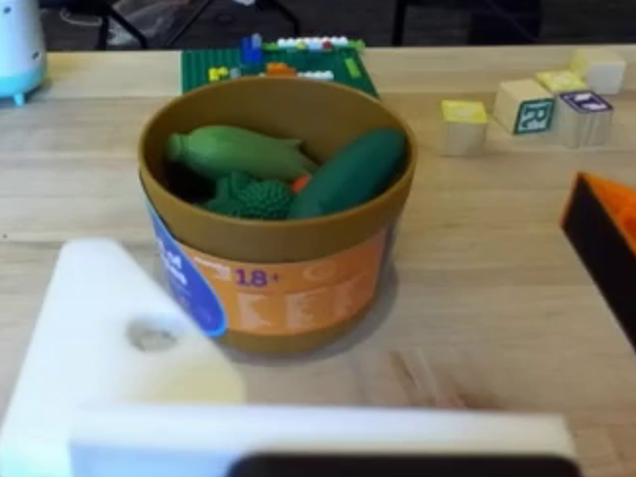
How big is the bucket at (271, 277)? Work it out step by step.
Physical size: about 15.6 cm
Opposite edges: (277, 77), (277, 352)
Size in pixels = 352 - 77 = 275 px
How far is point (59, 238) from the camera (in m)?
0.449
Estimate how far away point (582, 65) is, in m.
0.583
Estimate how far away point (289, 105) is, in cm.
42.2
